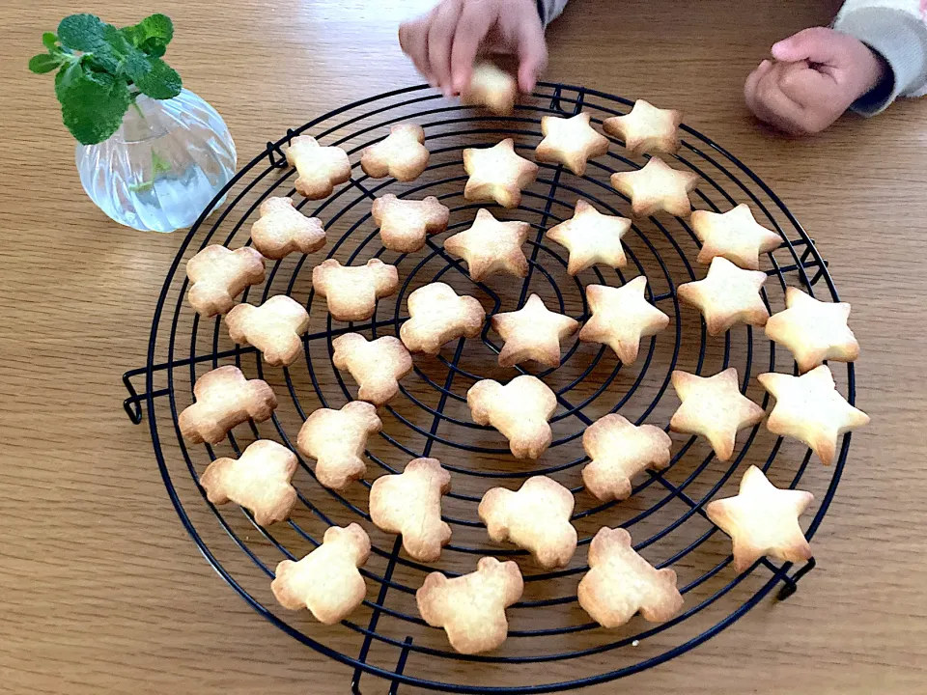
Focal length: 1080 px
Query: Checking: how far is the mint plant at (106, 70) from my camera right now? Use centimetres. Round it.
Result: It's about 46 centimetres away.
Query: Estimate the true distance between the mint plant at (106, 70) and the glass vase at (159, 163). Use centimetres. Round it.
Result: My estimate is 7 centimetres.
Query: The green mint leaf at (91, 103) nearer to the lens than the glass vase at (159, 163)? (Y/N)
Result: Y.
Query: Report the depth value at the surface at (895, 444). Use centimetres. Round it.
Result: I'd say 49 centimetres.
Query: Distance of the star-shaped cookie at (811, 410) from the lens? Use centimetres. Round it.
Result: Roughly 47 centimetres.
